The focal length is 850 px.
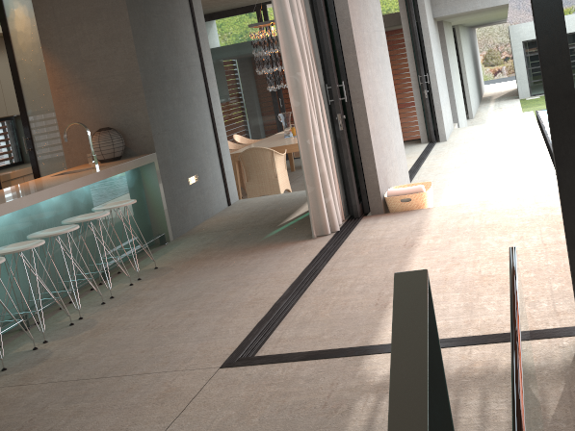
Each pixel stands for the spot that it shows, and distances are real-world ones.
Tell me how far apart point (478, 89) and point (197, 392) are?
30.9m

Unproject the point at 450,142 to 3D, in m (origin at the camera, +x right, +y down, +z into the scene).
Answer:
(2.99, -1.34, 15.53)

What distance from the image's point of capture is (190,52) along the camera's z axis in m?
9.72

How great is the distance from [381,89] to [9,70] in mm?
4540

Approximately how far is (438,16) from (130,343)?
519 inches

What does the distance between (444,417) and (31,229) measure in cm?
525

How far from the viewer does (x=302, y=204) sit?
936 cm

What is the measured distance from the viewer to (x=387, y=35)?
20.1 m

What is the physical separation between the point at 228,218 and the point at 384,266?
3.59 meters

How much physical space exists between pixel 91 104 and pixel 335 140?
2.52 meters

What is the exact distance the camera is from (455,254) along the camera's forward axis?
598 centimetres

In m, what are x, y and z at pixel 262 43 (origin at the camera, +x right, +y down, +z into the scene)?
(-0.40, -2.72, 13.36)

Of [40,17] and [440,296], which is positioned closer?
[440,296]

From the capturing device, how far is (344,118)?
7.85m

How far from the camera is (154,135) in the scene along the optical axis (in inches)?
334

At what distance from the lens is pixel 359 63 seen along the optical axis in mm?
7861

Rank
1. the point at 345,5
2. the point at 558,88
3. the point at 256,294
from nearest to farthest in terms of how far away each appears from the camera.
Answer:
the point at 558,88 < the point at 256,294 < the point at 345,5

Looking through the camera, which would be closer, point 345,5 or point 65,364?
point 65,364

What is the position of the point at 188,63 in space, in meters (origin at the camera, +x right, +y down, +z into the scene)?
(-1.13, -1.74, 9.62)

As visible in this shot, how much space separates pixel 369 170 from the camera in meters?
7.97

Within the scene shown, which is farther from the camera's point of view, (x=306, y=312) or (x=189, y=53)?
(x=189, y=53)

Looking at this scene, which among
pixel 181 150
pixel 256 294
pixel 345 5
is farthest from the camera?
pixel 181 150

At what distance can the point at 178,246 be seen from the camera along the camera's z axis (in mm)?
8179
